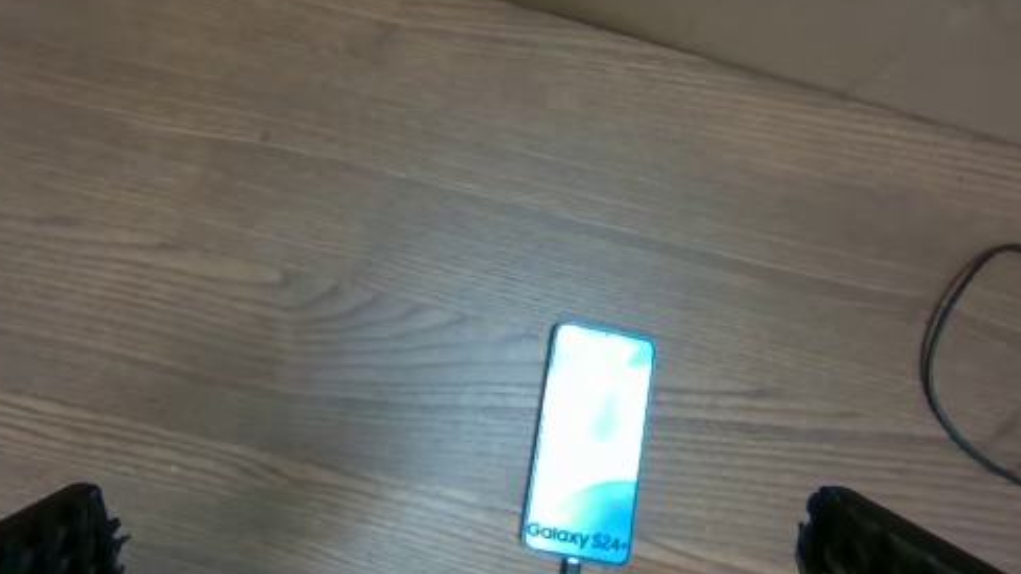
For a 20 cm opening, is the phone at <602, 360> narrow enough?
Yes.
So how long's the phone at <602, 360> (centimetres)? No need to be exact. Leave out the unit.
16
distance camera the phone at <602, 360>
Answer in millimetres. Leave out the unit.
486
